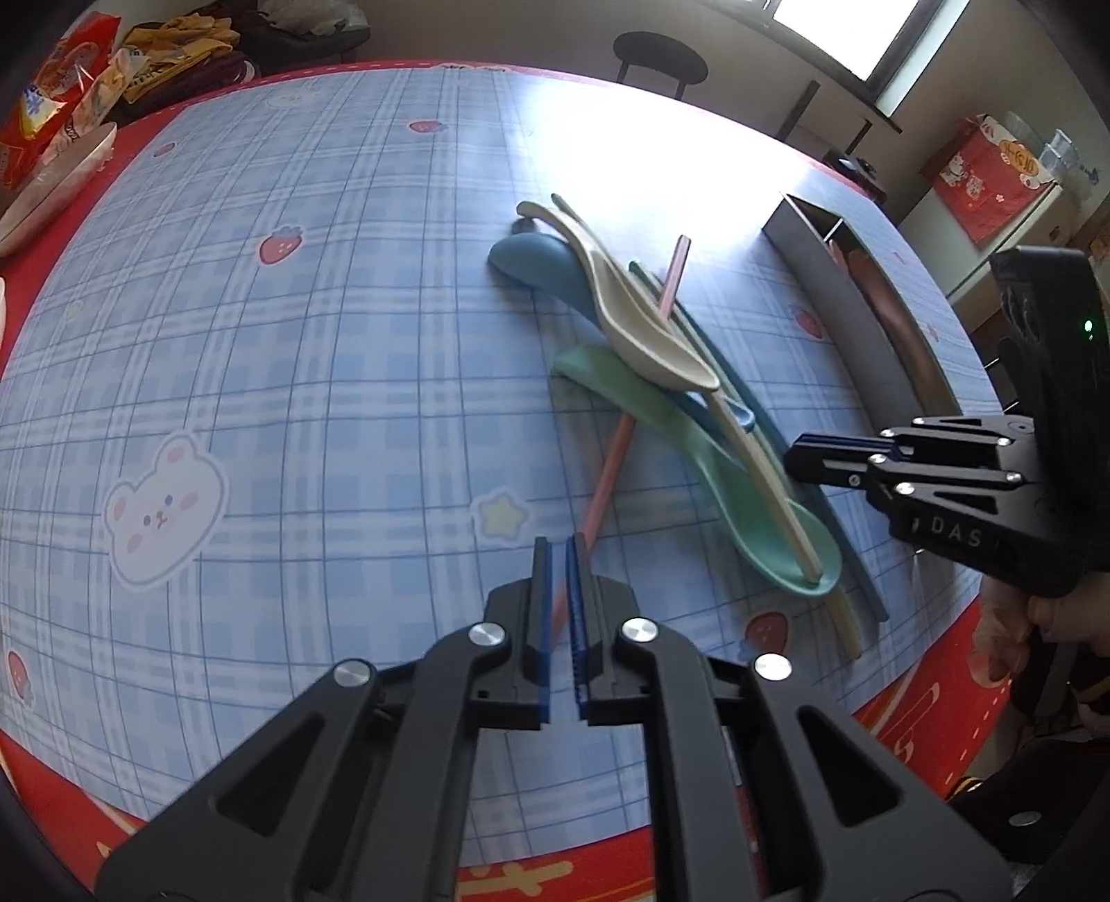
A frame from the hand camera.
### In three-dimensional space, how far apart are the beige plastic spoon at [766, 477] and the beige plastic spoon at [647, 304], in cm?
8.7

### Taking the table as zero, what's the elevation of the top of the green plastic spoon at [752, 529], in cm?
1.6

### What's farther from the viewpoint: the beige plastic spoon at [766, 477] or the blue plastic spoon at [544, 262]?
blue plastic spoon

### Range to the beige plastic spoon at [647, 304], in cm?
17.3

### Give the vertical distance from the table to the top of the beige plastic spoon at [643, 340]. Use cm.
3.1

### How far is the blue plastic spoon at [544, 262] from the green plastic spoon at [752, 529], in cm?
14.4

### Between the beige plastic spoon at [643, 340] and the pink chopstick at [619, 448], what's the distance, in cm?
4.4

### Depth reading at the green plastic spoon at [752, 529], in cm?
15.4

